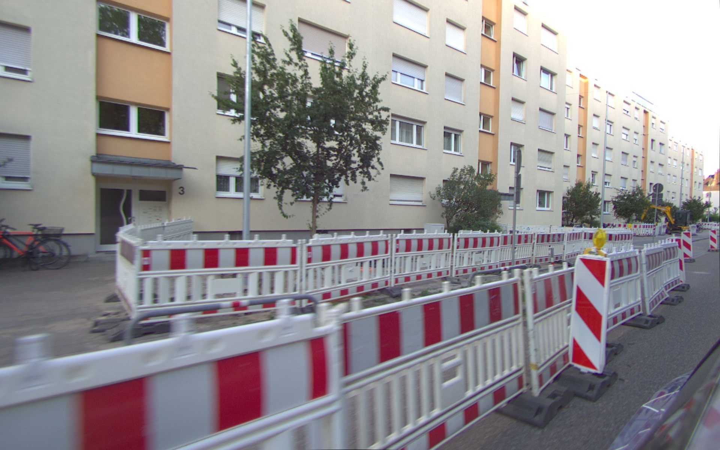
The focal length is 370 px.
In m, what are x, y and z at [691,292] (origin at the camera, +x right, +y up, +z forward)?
(7.37, -1.51, 8.15)

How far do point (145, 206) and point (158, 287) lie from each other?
5.98m

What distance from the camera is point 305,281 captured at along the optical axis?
856cm

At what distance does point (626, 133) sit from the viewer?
4360cm

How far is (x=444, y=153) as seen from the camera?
64.7 ft

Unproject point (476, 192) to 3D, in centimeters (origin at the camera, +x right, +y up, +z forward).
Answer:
(562, 127, 1723)

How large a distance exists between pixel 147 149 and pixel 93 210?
2.36 m

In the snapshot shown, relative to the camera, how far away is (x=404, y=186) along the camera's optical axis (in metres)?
18.3

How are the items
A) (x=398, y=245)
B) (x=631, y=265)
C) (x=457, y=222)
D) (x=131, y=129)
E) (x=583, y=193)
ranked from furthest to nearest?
(x=583, y=193) → (x=457, y=222) → (x=131, y=129) → (x=398, y=245) → (x=631, y=265)

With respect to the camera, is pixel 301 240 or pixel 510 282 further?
pixel 301 240

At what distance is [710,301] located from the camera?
7.04 m

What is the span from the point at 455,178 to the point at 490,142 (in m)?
7.10

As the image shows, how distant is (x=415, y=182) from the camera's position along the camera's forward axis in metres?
18.8

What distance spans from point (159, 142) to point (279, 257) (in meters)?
8.91

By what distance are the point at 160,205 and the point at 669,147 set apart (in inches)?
2535

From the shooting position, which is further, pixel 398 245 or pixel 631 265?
pixel 398 245

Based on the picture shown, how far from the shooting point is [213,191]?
12.7 metres

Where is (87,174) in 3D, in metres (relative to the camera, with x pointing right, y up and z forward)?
(-7.63, 1.26, 10.60)

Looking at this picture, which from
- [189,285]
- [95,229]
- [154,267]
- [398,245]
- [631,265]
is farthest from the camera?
[95,229]

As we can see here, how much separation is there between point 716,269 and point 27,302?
1771cm

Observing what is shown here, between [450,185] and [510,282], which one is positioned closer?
[510,282]

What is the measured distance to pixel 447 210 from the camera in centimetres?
1765

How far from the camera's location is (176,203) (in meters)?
12.0
